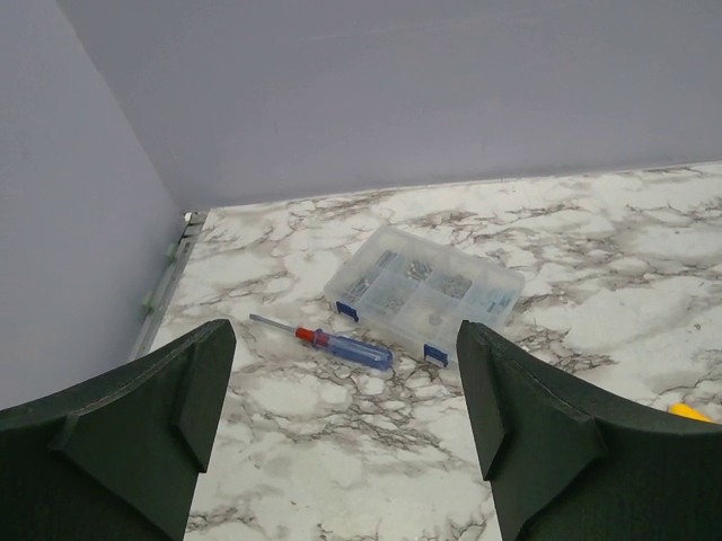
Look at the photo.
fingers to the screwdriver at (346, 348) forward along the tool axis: 17.8 centimetres
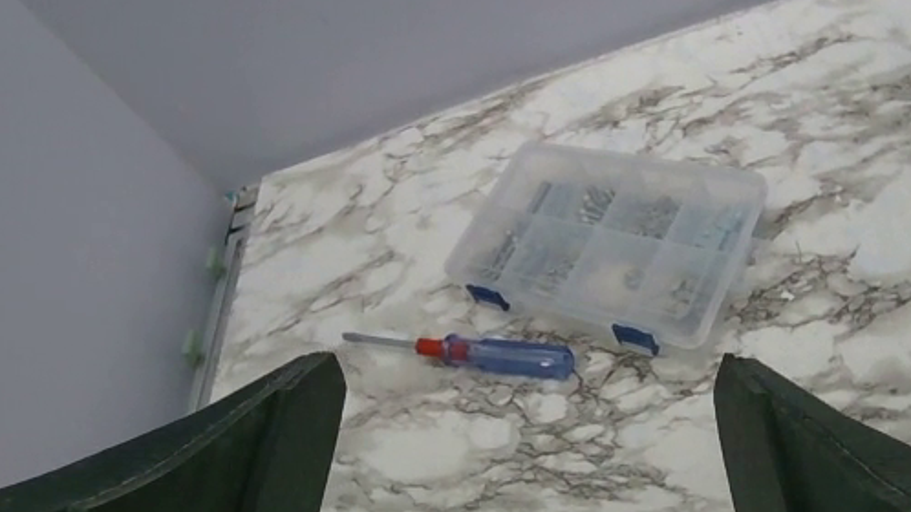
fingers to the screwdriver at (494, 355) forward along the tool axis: 20.0 centimetres
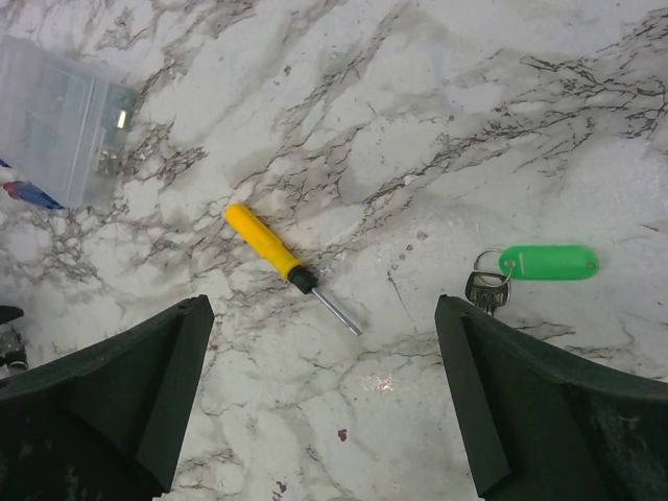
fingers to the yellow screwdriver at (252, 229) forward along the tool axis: 13.6 centimetres
